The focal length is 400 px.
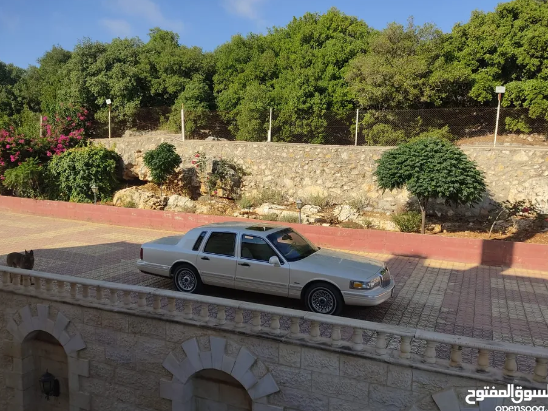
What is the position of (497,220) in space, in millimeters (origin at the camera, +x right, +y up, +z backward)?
(8335, -543, -14745)

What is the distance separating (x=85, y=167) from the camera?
20.4 meters

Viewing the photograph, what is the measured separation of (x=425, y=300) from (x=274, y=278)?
319cm

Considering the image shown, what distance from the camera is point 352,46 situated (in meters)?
24.0

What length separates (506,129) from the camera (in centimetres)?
1741

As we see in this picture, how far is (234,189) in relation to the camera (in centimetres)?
1981

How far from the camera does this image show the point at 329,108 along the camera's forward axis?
74.0 feet

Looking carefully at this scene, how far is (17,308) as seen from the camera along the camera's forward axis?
27.7 feet

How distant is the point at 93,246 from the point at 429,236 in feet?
34.2

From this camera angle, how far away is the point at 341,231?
12832mm

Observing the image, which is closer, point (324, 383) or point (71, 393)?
point (324, 383)

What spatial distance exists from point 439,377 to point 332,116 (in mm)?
15656

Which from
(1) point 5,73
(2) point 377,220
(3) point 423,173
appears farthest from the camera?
(1) point 5,73

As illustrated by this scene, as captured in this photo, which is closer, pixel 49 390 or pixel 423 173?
pixel 49 390

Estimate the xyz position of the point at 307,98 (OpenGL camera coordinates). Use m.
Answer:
(1.89, 6.05, -22.51)

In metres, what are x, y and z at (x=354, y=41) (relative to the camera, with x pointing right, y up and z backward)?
(4.90, 10.02, -24.44)

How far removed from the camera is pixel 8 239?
13.9 metres

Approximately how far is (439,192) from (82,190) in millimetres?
17033

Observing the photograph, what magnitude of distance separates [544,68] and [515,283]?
44.6 feet

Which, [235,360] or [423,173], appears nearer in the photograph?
[235,360]

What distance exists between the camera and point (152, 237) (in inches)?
569

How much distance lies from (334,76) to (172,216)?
13.3m

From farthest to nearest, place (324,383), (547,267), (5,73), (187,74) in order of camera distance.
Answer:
(5,73), (187,74), (547,267), (324,383)
